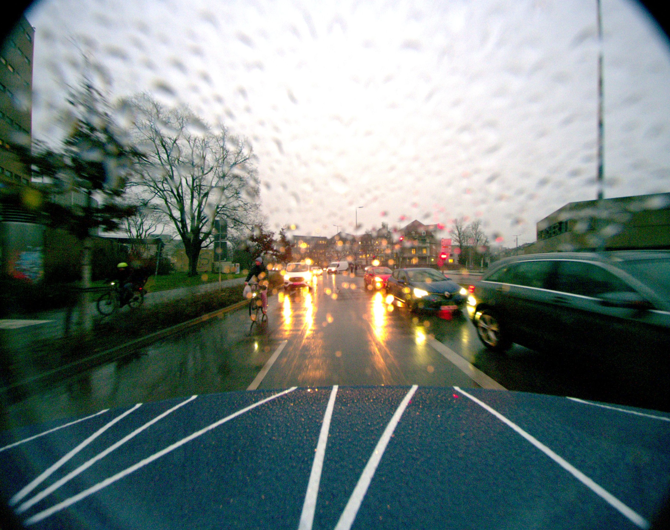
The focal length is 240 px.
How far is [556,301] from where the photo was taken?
9.46 feet

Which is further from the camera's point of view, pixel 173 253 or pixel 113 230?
pixel 173 253

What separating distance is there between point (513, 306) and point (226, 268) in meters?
42.2

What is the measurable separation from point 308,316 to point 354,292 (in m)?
7.54

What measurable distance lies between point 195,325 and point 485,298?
24.4 feet

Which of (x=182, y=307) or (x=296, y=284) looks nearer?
(x=182, y=307)

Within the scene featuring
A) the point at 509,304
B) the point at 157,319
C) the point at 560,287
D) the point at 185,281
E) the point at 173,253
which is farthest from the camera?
the point at 173,253

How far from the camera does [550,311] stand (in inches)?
118

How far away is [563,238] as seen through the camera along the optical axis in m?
25.8

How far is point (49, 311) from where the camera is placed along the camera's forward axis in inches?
333

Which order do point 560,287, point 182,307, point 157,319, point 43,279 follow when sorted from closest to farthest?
1. point 560,287
2. point 157,319
3. point 182,307
4. point 43,279

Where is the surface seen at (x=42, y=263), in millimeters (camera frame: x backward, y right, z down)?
(-8734, -10914, -168)

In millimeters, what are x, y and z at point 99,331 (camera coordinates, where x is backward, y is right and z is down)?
(-5231, -5275, 1425)

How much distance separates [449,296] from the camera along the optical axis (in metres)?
6.93

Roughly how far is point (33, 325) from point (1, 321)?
1380 mm

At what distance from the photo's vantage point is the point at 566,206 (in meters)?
24.9

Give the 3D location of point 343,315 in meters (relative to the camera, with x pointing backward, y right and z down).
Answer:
(-8.14, 0.25, 1.66)

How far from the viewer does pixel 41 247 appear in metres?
8.75

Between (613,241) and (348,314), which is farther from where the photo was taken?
(613,241)

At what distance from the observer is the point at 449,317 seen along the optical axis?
677 cm

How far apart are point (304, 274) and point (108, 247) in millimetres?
24293

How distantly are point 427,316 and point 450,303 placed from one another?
91 cm

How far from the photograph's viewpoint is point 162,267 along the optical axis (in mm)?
33619
